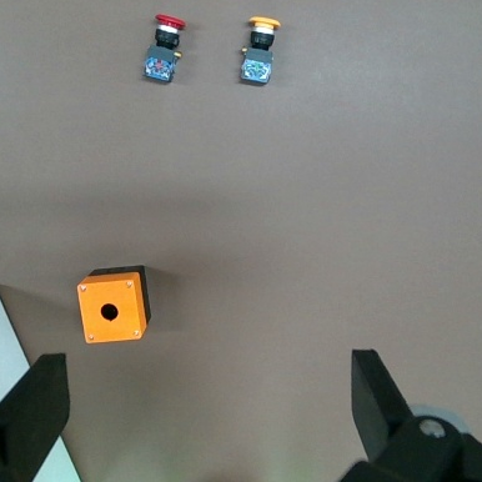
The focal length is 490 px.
In reality, the orange box is 3 inches wide.
